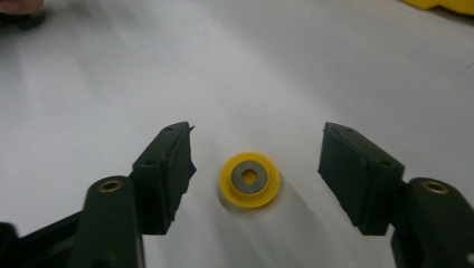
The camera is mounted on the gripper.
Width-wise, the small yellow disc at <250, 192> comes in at 29 millimeters.
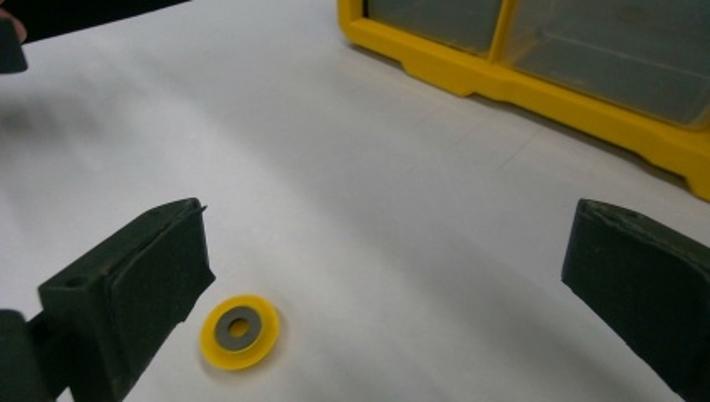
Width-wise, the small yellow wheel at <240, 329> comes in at 29 millimeters.
